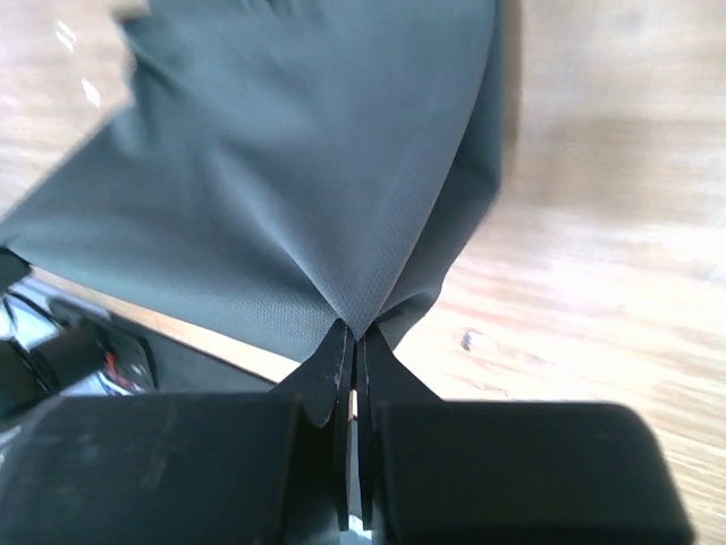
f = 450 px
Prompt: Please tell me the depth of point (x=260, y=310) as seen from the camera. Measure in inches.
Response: 6.3 in

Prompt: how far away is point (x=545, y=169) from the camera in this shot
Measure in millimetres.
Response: 195 mm

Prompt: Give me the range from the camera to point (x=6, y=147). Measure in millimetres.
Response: 467 mm

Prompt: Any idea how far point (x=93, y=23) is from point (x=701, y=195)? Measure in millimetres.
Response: 384 mm

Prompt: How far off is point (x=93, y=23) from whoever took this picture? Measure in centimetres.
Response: 31.5 cm

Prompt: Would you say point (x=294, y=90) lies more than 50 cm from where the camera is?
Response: nope

